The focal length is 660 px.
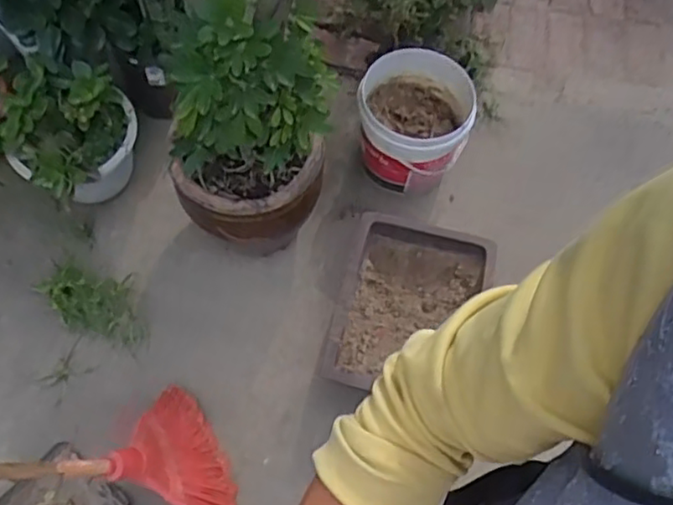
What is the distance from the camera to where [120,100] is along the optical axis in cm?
153.9

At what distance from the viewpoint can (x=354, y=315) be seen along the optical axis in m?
1.435

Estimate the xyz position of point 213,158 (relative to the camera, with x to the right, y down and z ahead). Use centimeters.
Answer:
(-24.3, -18.4, 132.7)

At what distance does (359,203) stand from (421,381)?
1.339 meters

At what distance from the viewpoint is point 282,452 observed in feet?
4.514

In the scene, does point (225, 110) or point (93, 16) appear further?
point (93, 16)

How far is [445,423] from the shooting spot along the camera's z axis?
396 mm

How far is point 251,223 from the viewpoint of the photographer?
136.5 centimetres

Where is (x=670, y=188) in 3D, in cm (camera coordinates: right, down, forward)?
(11.8, -2.2, 23.6)

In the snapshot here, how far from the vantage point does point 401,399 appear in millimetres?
403

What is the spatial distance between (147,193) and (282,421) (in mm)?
635

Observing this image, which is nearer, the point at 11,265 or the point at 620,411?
the point at 620,411

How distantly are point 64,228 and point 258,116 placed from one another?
682mm

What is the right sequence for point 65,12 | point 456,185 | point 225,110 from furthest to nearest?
point 456,185 → point 65,12 → point 225,110

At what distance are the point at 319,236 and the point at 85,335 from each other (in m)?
0.591

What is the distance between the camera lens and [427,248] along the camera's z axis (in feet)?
5.054

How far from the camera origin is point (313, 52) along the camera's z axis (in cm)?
126.9

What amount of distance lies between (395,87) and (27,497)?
1.222 meters

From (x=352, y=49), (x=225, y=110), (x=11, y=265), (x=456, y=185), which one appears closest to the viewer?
(x=225, y=110)

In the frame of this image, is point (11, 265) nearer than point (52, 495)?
No

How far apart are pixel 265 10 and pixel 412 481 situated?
3.139ft

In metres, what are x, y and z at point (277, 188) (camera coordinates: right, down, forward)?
(-0.119, -0.129, 1.356)

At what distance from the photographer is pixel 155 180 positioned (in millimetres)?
1585
